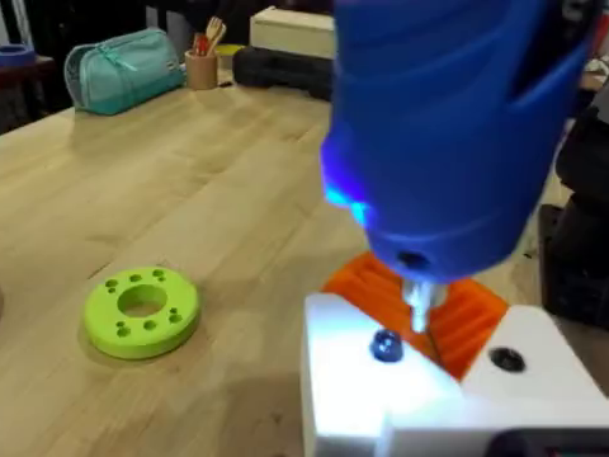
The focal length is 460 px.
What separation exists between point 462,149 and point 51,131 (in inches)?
27.24

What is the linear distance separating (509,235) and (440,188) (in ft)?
0.068

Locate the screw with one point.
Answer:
(386,345)

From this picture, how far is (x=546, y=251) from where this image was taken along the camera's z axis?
0.484 meters

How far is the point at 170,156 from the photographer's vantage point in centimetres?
61.1

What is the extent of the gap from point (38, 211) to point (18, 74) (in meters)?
0.859

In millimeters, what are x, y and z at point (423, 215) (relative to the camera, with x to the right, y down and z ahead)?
(22, -3, 88)

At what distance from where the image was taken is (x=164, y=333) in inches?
13.09

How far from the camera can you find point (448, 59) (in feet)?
0.238

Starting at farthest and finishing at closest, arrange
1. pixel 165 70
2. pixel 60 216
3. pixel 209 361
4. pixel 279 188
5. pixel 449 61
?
pixel 165 70, pixel 279 188, pixel 60 216, pixel 209 361, pixel 449 61

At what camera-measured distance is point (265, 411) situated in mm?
309

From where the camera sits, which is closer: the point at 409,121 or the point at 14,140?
the point at 409,121

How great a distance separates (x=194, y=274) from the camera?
418 mm

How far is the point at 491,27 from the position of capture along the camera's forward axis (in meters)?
0.070

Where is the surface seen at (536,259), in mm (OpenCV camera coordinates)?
(239, 32, 489)

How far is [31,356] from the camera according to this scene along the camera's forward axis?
1.071ft

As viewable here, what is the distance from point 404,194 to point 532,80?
27 mm

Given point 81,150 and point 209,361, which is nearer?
point 209,361
